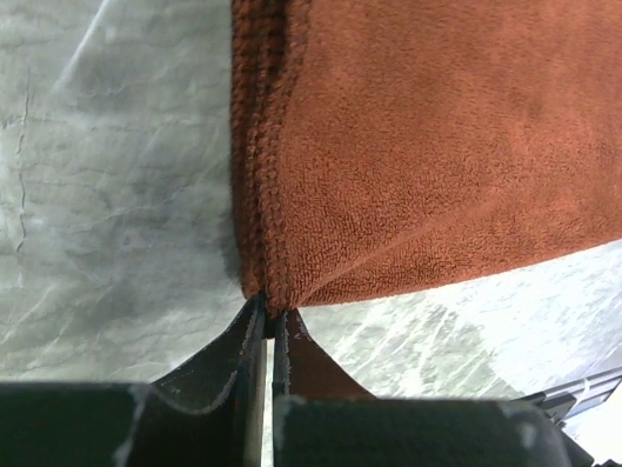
### Is the spot at [400, 217] in front of the spot at [574, 354], as seen from the camera? Return a boolean.
True

### How far is the spot at [68, 209] away from the spot at [610, 224]? (Unit: cm) Digits only.
27.8

### Which is the more faraway one, the spot at [610, 224] or the spot at [68, 209]?
spot at [610, 224]

### Could you work out the distance between the spot at [400, 217] and the spot at [574, 354]? (Unit: cm) Digits only.
40.4

### Taking depth into account, what's the distance between the spot at [205, 93] and the spot at [427, 311]? (Unit: cm) Digits only.
18.3

### What depth does the camera see the spot at [205, 93] at? (Unit: cm) Digits only.
12.9

### Are the camera and the spot at [353, 459] separated by more than 1cm? Return a boolean.
True

### Report the depth value at the spot at [427, 311]. (Unit: cm) Digits only.
26.2

